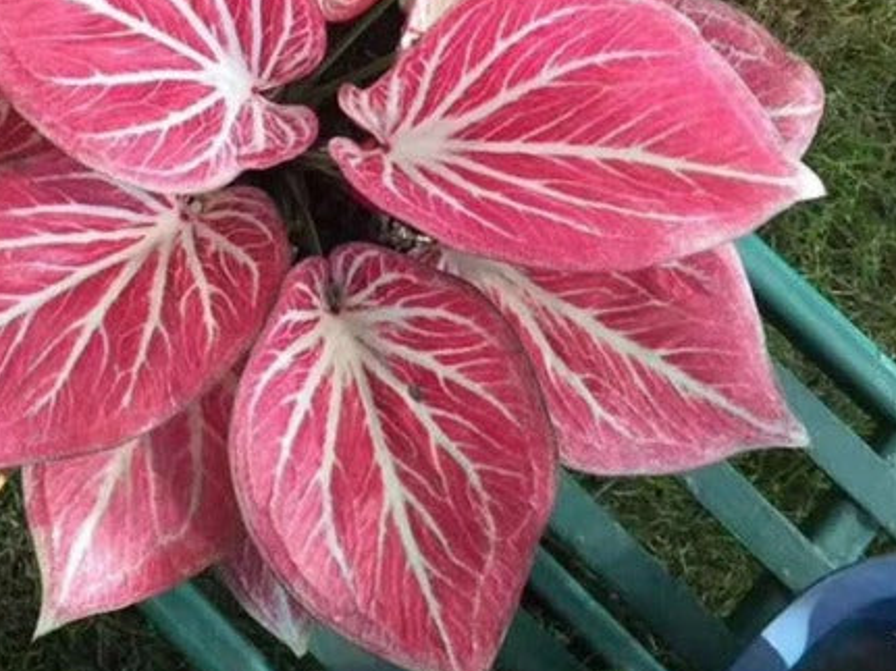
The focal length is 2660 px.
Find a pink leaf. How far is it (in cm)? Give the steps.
Pixel: (568, 131)
Endpoints: (339, 102), (818, 181)
Size in the image = √((818 − 339)² + (181 − 102)²) = 485 px
Physical size ≈ 17.6 cm
Distance = focal length × physical size ÷ size in the image = 2660 × 17.6 ÷ 485 = 96.5 cm
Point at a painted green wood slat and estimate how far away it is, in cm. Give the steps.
Pixel: (639, 580)
Endpoints: (558, 497), (724, 665)
Size in the image = √((724 − 558)² + (665 − 497)²) = 236 px
Physical size ≈ 11.9 cm
Distance = focal length × physical size ÷ size in the image = 2660 × 11.9 ÷ 236 = 134.1 cm
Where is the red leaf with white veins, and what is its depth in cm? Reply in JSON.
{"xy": [55, 318], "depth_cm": 99.5}
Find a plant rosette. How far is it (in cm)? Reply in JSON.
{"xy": [258, 146], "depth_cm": 99.9}
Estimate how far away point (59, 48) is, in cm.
95.2
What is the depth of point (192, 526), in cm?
106.4
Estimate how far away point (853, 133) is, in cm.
174.5
